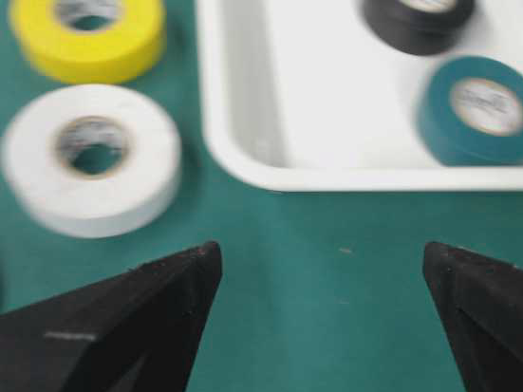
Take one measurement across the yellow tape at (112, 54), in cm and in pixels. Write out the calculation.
Actual size ≈ 7.4 cm
Edges: (20, 41), (164, 41)
Apparent size = 164 − 20 = 144 px
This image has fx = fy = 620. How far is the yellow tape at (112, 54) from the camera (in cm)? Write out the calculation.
Distance from the camera = focal length × actual size ÷ apparent size = 620 × 7.4 ÷ 144 = 31.9 cm
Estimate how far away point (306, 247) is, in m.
0.299
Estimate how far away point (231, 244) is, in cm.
29.5
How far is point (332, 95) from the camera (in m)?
0.345
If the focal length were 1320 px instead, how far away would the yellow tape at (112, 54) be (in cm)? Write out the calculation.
Distance from the camera = focal length × actual size ÷ apparent size = 1320 × 7.4 ÷ 144 = 67.8 cm
